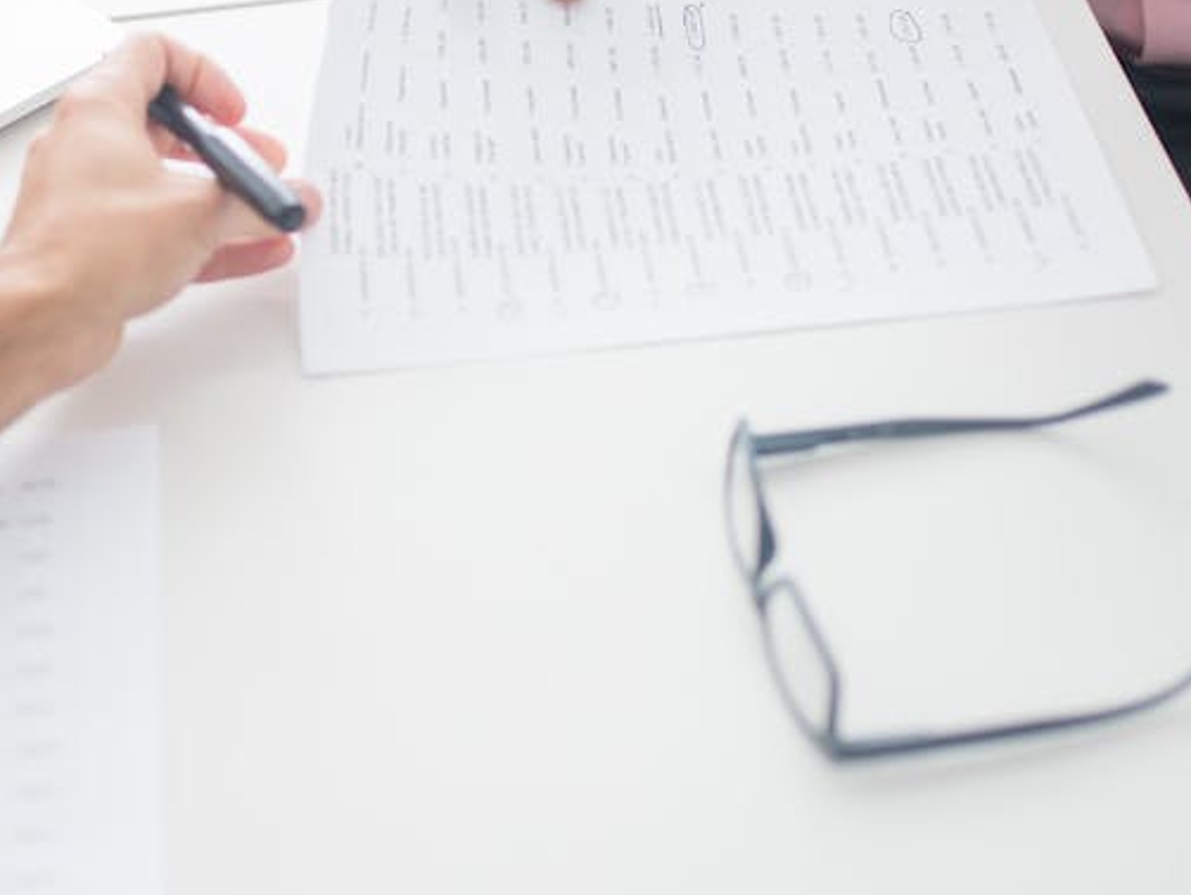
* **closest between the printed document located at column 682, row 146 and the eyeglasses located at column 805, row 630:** eyeglasses
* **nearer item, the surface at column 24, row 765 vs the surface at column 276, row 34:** surface at column 24, row 765
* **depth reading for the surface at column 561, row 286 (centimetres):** 102.0
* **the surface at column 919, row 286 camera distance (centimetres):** 101.6
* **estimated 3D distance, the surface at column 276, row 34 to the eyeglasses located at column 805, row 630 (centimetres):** 33.9
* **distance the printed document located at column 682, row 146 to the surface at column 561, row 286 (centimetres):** 7.7
